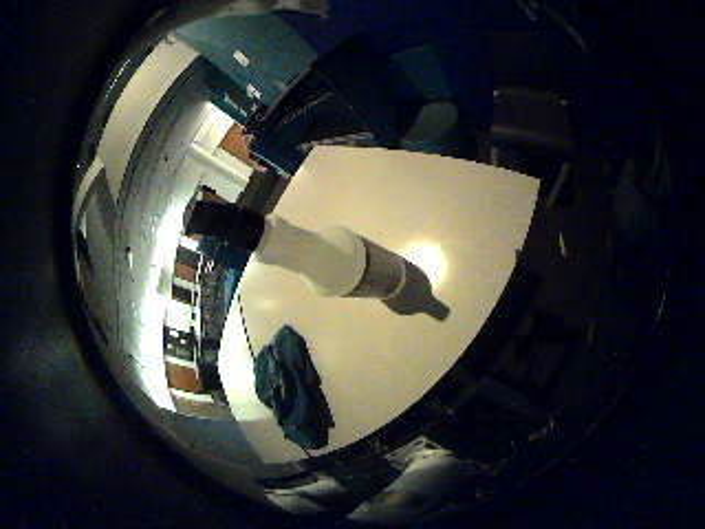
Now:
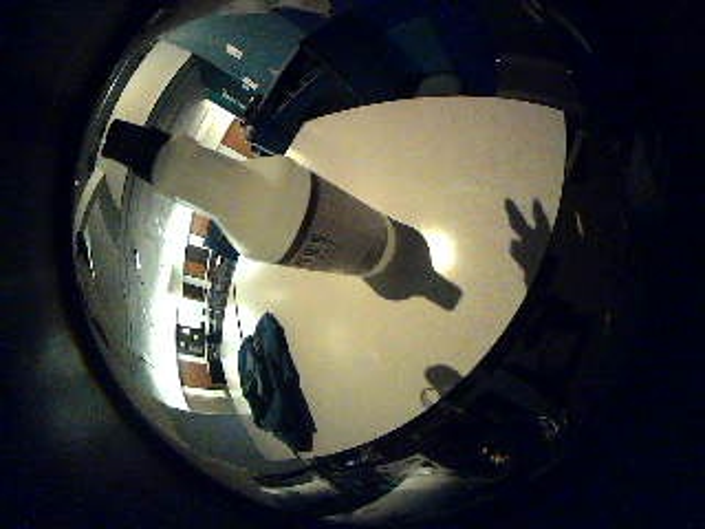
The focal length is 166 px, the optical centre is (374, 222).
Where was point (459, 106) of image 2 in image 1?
[456, 166]
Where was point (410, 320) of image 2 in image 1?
[416, 329]
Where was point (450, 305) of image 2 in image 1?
[442, 318]
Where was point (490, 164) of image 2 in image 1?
[474, 221]
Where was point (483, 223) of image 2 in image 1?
[466, 265]
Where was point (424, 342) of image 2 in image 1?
[425, 343]
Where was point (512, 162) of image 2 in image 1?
[490, 220]
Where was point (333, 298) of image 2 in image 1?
[354, 314]
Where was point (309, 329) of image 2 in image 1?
[331, 339]
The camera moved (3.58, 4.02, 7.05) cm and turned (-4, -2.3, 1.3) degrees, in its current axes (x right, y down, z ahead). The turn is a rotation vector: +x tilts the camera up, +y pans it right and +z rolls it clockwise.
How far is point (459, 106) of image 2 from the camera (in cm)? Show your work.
Same point in image 1: (456, 166)
Lens distortion: too large to triangulate
Depth by eye ≈ 18.9 cm
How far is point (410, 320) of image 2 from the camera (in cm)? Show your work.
Same point in image 1: (416, 329)
Lens distortion: too large to triangulate
Depth by eye ≈ 14.6 cm
